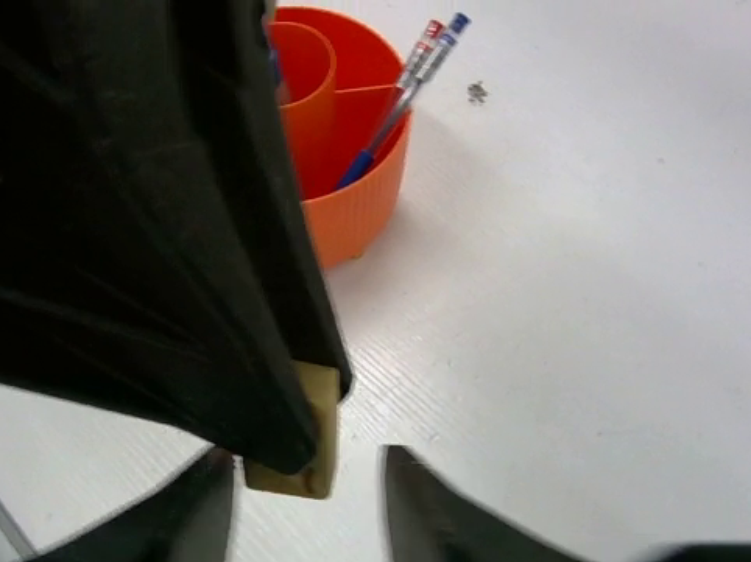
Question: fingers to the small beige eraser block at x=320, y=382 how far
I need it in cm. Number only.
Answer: 2.6

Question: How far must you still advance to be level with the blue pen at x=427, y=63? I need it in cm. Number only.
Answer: 25.4

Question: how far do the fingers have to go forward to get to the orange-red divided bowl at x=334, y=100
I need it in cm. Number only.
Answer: 25.0

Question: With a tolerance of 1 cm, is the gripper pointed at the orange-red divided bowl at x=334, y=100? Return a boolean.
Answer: false

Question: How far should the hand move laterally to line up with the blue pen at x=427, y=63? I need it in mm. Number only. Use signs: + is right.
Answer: 62

